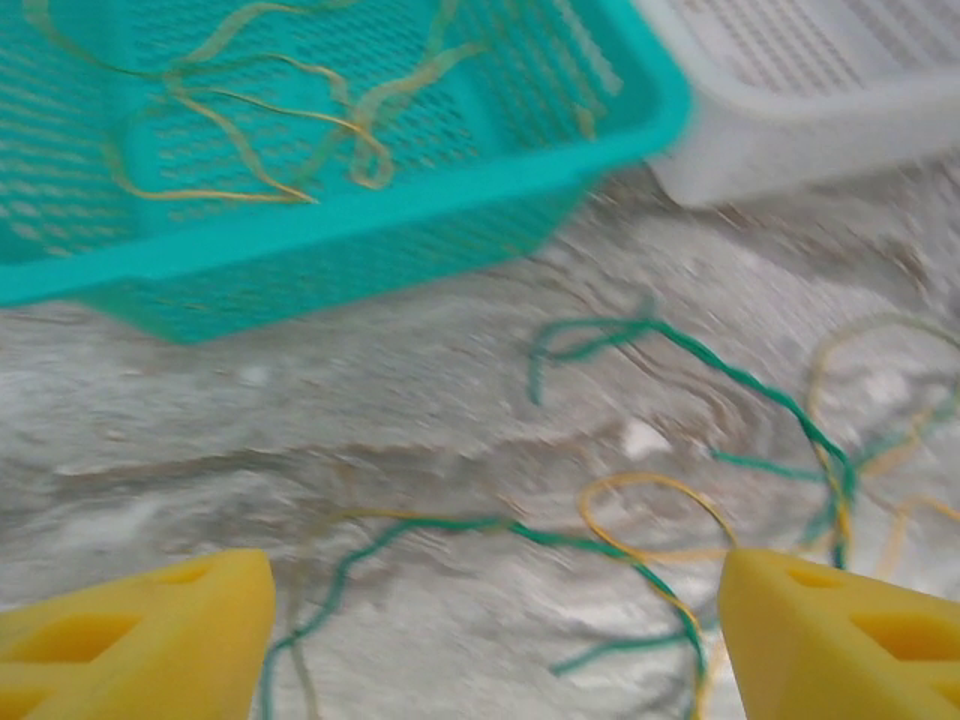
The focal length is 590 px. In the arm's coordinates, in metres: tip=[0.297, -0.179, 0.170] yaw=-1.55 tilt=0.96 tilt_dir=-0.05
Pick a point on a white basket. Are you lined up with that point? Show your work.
White basket: at (782, 101)
Going straight down, the gripper lands at: (457, 645)
Error right in the image ≈ 0.115 m
Error up in the image ≈ 0.181 m
Image right, in the arm's axes = (cos(yaw), sin(yaw)) = (cos(-1.55), sin(-1.55)) = (0.021, -1.000)
Image up, in the arm's axes = (-sin(yaw), cos(yaw)) = (1.000, 0.021)
Move = error right * image right + error up * image up = 0.115 * (0.021, -1.000) + 0.181 * (1.000, 0.021) = (0.183, -0.111) m
New position = tip + move = (0.297, -0.179) + (0.183, -0.111) = (0.480, -0.290) m
Length of the move = sqrt(0.183^2 + (-0.111)^2) = 0.214 m
Lined up (within 0.02 m)? 0.214 >= 0.02, so no
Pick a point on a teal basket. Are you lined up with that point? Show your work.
Teal basket: at (491, 149)
Going straight down, the gripper lands at: (457, 645)
Error right in the image ≈ 0.012 m
Error up in the image ≈ 0.253 m
Image right, in the arm's axes = (cos(yaw), sin(yaw)) = (cos(-1.55), sin(-1.55)) = (0.021, -1.000)
Image up, in the arm's axes = (-sin(yaw), cos(yaw)) = (1.000, 0.021)
Move = error right * image right + error up * image up = 0.012 * (0.021, -1.000) + 0.253 * (1.000, 0.021) = (0.253, -0.007) m
New position = tip + move = (0.297, -0.179) + (0.253, -0.007) = (0.550, -0.186) m
Length of the move = sqrt(0.253^2 + (-0.007)^2) = 0.253 m
Lined up (within 0.02 m)? 0.253 >= 0.02, so no
